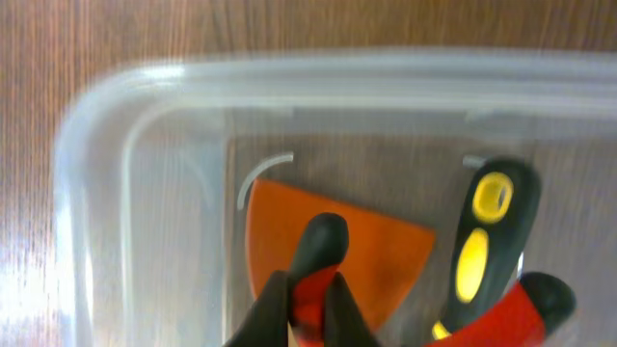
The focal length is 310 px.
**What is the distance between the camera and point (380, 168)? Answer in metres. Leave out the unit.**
0.167

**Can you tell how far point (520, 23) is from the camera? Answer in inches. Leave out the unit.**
6.4

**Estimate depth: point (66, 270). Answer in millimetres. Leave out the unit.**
162

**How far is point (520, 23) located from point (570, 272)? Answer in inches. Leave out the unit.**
5.6

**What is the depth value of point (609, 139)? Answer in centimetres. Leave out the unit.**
17.3

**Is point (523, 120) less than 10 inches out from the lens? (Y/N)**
Y.

